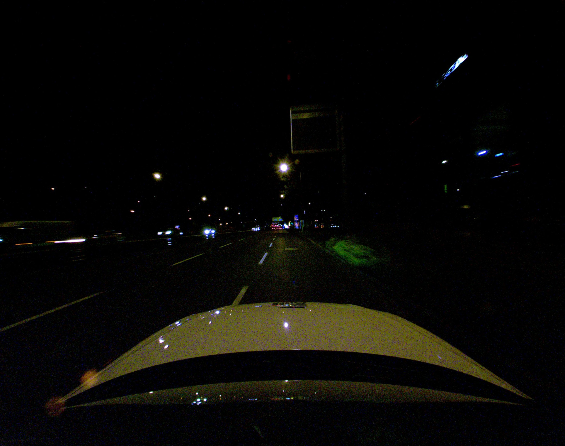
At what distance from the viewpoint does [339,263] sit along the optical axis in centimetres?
783

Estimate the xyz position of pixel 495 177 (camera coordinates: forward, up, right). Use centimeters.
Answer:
(1339, 279, 1322)

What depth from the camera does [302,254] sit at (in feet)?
33.2

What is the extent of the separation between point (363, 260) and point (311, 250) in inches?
235

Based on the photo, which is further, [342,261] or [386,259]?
[342,261]

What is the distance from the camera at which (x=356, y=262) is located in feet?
21.2

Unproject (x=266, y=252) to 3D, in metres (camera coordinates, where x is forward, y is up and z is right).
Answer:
(11.14, -1.58, -1.06)

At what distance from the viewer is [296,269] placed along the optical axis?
275 inches

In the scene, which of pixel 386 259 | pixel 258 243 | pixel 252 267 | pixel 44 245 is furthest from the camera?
pixel 44 245

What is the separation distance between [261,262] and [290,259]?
125 cm

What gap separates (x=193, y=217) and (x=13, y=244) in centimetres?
6202

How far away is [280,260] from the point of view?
8.75 m

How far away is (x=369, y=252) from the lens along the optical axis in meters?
6.94

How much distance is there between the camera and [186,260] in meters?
8.63

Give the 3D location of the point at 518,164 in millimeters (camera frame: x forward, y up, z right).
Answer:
(12093, 3258, 13265)

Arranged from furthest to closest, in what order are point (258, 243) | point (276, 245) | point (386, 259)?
point (258, 243), point (276, 245), point (386, 259)

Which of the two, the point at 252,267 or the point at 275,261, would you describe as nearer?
the point at 252,267

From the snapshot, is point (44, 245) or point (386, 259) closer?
point (386, 259)

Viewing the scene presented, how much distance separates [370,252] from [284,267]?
2961 millimetres

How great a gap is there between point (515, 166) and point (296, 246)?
13534 mm

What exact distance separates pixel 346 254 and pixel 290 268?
2151 mm

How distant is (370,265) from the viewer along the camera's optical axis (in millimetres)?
5805

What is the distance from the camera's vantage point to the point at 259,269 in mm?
7027
